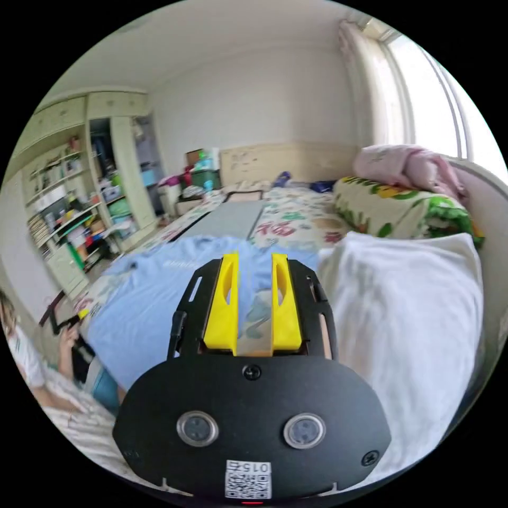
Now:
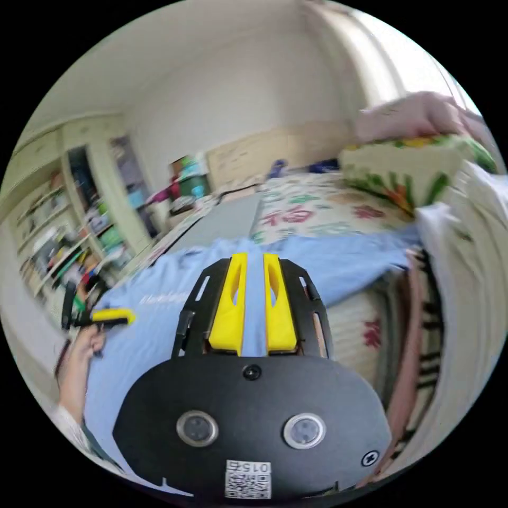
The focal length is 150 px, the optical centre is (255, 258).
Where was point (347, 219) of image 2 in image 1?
[316, 241]
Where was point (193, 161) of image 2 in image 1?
[209, 156]
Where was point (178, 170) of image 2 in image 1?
[193, 161]
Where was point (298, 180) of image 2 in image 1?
[297, 196]
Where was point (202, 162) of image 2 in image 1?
[216, 158]
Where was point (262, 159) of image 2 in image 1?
[271, 168]
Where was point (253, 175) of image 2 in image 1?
[261, 180]
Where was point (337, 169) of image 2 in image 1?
[332, 193]
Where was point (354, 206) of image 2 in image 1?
[328, 231]
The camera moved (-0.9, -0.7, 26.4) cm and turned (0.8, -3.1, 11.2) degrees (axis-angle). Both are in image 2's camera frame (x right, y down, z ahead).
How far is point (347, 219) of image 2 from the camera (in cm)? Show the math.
Same point in image 1: (316, 241)
Lens distortion: too large to triangulate
Depth by eye ~ 54.5 cm
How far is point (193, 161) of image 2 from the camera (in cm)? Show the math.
Same point in image 1: (209, 156)
Lens distortion: too large to triangulate
Depth by eye ~ 208.6 cm
